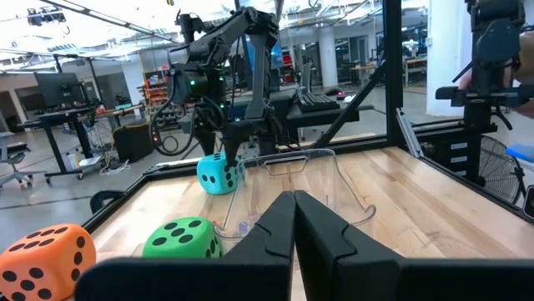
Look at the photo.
- Before I do anything, I need to know how wide the teal die seen at (215, 172) is.
- Roughly 4 inches.
- If I'm looking through this camera, how far away is the bright green die seen at (184, 238)?
- Roughly 13 inches.
